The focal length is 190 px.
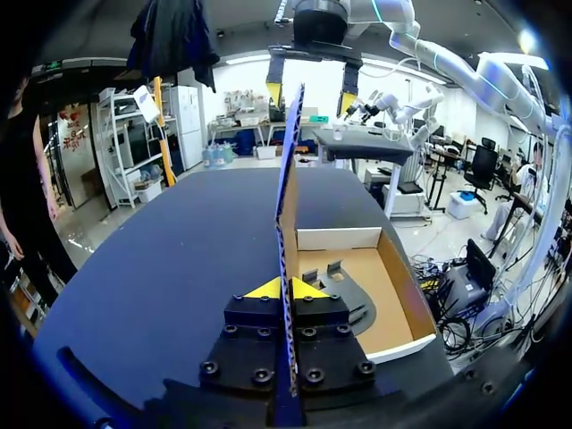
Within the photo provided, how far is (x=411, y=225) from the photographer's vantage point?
160.4 cm

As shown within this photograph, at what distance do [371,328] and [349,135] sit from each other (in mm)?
1750

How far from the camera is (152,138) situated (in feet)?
8.985

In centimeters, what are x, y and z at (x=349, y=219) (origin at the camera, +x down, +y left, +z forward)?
(1.9, -12.7, 37.0)

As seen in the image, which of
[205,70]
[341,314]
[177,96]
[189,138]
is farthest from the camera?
[189,138]

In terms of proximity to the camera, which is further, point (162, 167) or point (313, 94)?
point (313, 94)

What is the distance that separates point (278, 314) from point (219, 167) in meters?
3.908

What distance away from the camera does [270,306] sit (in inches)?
3.11

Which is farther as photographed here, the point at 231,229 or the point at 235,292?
the point at 231,229

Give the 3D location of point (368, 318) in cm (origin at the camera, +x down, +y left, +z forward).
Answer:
(11.3, -8.4, 16.0)

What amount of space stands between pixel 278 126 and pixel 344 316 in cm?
451.9

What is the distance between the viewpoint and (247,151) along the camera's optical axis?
168.95 inches

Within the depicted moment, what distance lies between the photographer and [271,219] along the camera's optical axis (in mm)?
385

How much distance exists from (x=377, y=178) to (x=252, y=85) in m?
3.987

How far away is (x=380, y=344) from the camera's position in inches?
5.29

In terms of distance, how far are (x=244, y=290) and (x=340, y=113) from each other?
0.870 ft

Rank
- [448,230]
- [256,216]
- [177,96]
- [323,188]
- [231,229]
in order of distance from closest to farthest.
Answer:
[231,229]
[256,216]
[323,188]
[448,230]
[177,96]

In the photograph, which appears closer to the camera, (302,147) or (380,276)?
(380,276)

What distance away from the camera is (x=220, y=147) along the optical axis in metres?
3.588

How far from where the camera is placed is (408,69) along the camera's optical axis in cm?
305.7

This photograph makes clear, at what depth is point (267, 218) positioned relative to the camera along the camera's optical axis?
1.273 feet

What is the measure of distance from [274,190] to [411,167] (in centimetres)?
175.7

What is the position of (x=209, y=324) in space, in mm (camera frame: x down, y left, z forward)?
(137, 92, 180)
